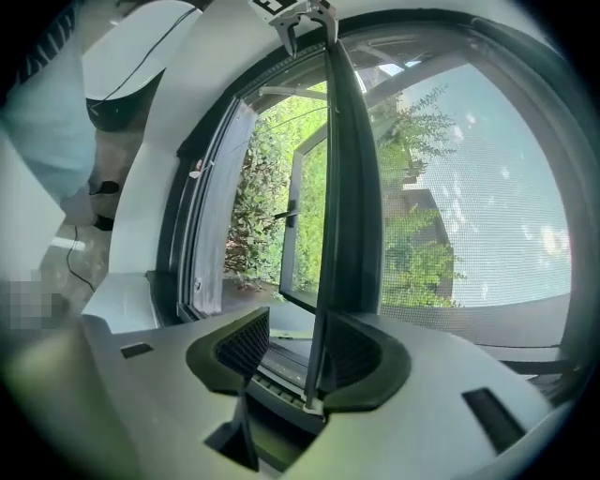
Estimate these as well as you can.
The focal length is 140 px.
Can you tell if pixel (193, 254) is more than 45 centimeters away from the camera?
No
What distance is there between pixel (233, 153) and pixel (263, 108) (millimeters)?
Looks like 257 millimeters.
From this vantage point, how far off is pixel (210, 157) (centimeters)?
It's about 30.6 centimeters away.
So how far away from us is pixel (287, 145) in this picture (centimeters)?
Pixel (287, 145) sits about 75.4 centimeters away.
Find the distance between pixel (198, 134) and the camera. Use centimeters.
53.6 centimeters from the camera.
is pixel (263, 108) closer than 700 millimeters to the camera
Yes
